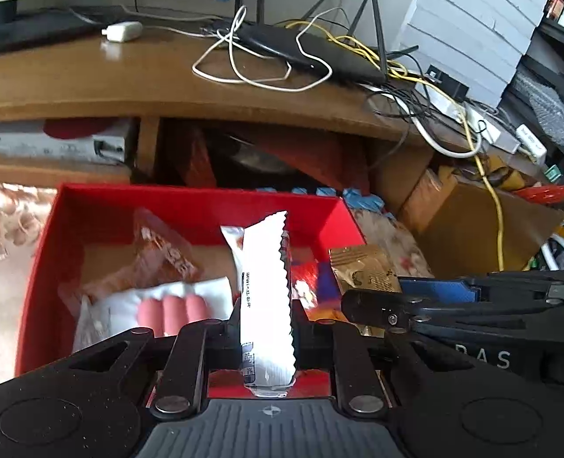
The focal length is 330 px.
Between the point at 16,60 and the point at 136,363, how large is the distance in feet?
1.444

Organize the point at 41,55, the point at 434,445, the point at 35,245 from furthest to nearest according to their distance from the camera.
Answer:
the point at 41,55, the point at 35,245, the point at 434,445

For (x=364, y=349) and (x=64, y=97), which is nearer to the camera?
(x=364, y=349)

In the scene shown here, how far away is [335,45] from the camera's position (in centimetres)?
50.0

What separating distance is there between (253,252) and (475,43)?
2.766 feet

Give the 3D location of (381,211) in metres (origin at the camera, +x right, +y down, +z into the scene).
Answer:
(0.151, -0.027, 0.484)

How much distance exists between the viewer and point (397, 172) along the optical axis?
0.558 meters

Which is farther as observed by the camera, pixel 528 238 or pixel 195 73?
pixel 528 238

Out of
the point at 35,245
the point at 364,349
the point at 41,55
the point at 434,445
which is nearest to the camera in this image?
the point at 434,445

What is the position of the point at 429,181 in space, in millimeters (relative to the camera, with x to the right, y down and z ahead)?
(246, -80, 507)

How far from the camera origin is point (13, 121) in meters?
0.285

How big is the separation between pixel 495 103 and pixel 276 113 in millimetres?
795

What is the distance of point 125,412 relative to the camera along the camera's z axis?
5.3cm

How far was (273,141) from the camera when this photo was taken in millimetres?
434

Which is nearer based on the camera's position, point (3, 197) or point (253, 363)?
point (253, 363)

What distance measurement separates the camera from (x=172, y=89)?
0.291 meters

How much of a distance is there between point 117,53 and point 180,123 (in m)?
0.130

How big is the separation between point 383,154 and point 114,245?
0.486m

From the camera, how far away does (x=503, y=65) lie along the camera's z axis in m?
0.660

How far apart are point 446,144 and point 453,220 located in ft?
0.400

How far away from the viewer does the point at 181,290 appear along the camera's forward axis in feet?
0.759

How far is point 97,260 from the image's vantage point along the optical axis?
27.6cm

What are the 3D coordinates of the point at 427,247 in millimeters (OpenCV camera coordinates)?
(242, 31, 508)
